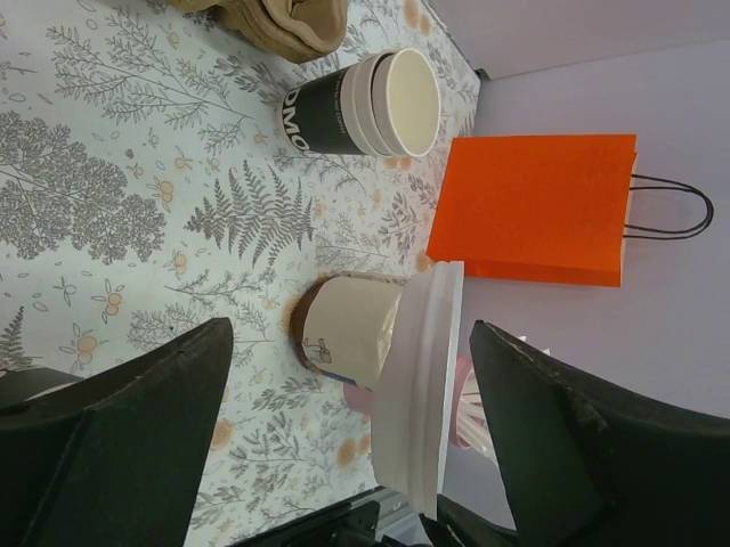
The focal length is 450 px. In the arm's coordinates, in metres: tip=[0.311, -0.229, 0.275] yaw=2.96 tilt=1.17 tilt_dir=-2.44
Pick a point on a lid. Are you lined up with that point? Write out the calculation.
Lid: pixel (418, 388)
Where the gripper would land if lowered straight down: (37, 284)
Error right in the image ≈ 0.007 m
Error up in the image ≈ -0.017 m
Image right, in the arm's axes = (cos(yaw), sin(yaw)) = (cos(2.96), sin(2.96)) = (-0.984, 0.181)
Image up, in the arm's axes = (-sin(yaw), cos(yaw)) = (-0.181, -0.984)
Move = error right × image right + error up × image up = 0.007 × (-0.984, 0.181) + (-0.017) × (-0.181, -0.984) = (-0.004, 0.018) m
Goal = tip + move = (0.311, -0.229) + (-0.004, 0.018) = (0.307, -0.211) m
Distance to move = √((-0.004)² + 0.018²) = 0.018 m
Lined up (within 0.02 m)? 0.018 < 0.02, so yes
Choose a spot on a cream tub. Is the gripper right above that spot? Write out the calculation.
Cream tub: pixel (348, 326)
Where the gripper would land if lowered straight down: (37, 284)
Error right in the image ≈ 0.235 m
Error up in the image ≈ -0.056 m
Image right, in the arm's axes = (cos(yaw), sin(yaw)) = (cos(2.96), sin(2.96)) = (-0.984, 0.181)
Image up, in the arm's axes = (-sin(yaw), cos(yaw)) = (-0.181, -0.984)
Move = error right × image right + error up × image up = 0.235 × (-0.984, 0.181) + (-0.056) × (-0.181, -0.984) = (-0.221, 0.098) m
Goal = tip + move = (0.311, -0.229) + (-0.221, 0.098) = (0.090, -0.131) m
Distance to move = √((-0.221)² + 0.098²) = 0.242 m
Lined up (within 0.02 m)? 0.242 ≥ 0.02, so no
